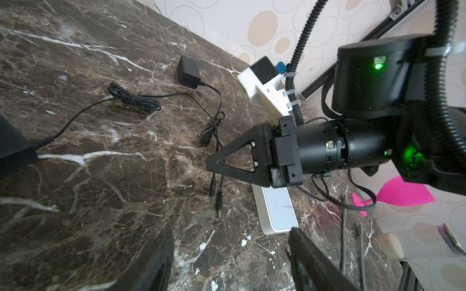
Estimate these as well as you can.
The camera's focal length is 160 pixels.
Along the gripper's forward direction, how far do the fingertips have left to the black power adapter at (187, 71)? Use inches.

10.4 in.

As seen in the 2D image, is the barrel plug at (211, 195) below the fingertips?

No.

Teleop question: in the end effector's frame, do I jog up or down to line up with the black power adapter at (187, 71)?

Up.

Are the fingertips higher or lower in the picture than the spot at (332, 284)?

Higher.

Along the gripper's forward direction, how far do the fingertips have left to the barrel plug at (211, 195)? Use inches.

4.6 in.

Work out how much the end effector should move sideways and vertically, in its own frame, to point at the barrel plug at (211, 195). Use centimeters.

Left 2.5 cm, then down 7.7 cm.

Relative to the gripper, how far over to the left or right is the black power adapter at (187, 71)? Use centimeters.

Left 7.5 cm.

